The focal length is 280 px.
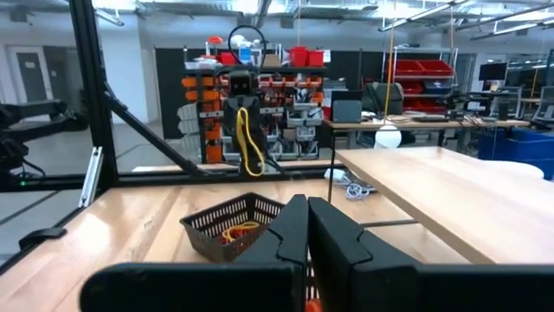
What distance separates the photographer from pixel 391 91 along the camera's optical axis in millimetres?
3081

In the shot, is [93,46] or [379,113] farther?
[379,113]

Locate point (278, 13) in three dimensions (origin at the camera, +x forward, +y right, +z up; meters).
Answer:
(4.329, -0.007, 2.248)

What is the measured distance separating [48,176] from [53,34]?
4290 millimetres

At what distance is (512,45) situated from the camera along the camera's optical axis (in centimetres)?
452.0

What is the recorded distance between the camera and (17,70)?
377.1 centimetres

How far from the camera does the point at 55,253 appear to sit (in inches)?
17.26

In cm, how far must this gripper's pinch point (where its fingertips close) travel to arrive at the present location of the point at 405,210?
20.4

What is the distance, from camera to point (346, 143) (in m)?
2.979

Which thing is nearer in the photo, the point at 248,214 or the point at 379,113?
the point at 248,214

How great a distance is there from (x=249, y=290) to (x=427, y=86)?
5121 mm

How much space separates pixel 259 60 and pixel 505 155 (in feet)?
7.978

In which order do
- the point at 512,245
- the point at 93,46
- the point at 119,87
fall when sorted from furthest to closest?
the point at 119,87
the point at 93,46
the point at 512,245

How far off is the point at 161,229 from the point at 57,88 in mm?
4581

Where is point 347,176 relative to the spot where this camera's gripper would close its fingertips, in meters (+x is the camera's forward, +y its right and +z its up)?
(0.599, 0.164, -0.028)

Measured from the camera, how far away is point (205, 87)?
2609mm

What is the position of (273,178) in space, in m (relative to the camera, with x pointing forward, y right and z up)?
(0.766, -0.015, -0.055)

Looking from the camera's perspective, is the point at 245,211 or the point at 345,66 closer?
the point at 245,211

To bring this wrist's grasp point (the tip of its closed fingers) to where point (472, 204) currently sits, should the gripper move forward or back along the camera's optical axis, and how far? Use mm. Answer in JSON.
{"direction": "forward", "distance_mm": 150}

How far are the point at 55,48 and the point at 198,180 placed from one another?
4471 millimetres

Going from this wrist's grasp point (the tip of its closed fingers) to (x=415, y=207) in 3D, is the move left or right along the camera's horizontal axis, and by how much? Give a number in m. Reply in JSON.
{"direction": "right", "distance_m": 0.117}

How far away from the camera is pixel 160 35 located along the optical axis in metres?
4.224

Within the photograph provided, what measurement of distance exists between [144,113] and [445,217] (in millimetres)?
4711

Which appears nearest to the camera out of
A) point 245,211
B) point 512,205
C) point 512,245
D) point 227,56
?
point 512,245

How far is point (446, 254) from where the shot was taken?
42.6 cm

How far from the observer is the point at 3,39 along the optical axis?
145.88 inches

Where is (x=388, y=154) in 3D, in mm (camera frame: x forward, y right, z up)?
(441, 174, 5)
